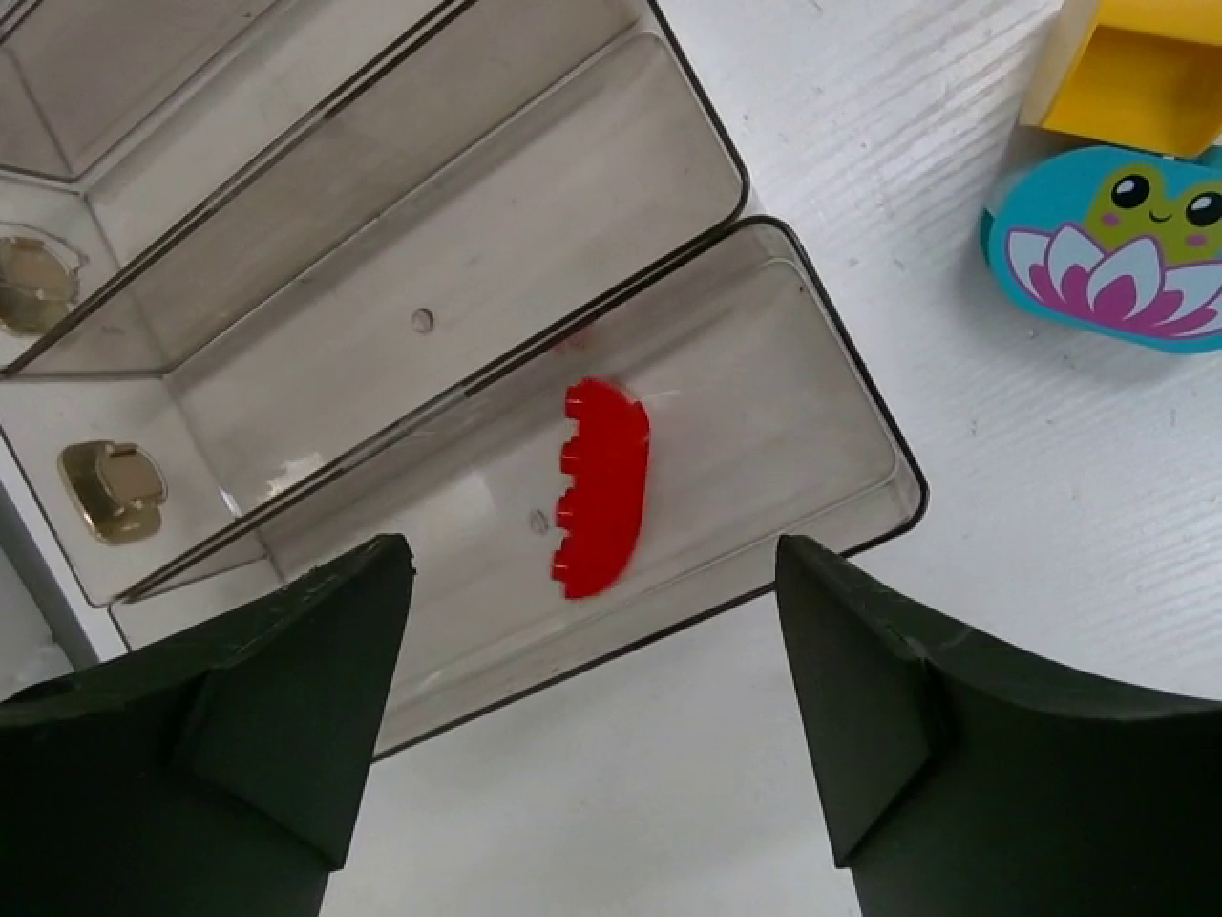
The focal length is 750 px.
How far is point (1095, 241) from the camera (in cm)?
16.6
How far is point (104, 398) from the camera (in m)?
0.26
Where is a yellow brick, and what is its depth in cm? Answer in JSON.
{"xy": [1137, 79], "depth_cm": 14.6}
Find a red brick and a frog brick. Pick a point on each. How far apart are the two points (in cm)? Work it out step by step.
Red brick: pixel (602, 488), depth ≈ 22.0 cm
Frog brick: pixel (1117, 251), depth ≈ 16.5 cm
Difference in the image plane ≈ 12.8 cm
Depth difference = 22.0 − 16.5 = 5.5 cm
Total distance = √(difference in the image plane² + depth difference²) = √(12.8² + 5.5²) = 13.9 cm
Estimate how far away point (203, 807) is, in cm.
7.7
